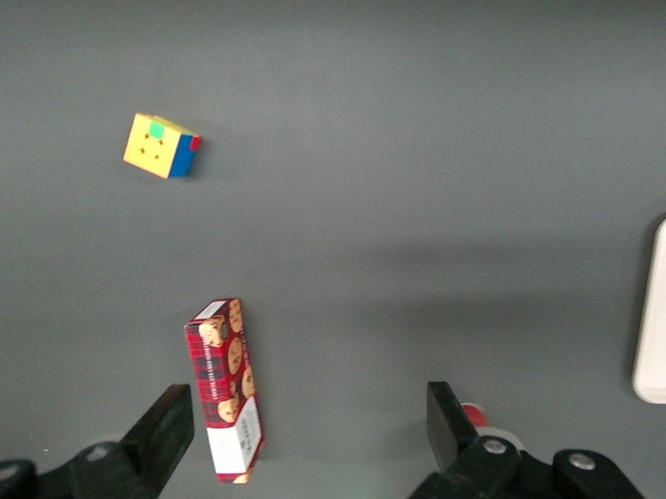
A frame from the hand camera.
[request] Is the cookie box near (226,387) down or up from the cube near (160,147) as it appears in the image?
[reply] Down
[request] Does the cookie box near (226,387) lie to the left of the claw here? (yes/no)
[reply] Yes
[request] Does shifting the gripper rightward move it toward the cube near (160,147)? (yes/no)
[reply] No
[request] Is advancing the gripper 600 millimetres enough to take its fingertips past the cookie box near (226,387)? (yes/no)
[reply] Yes
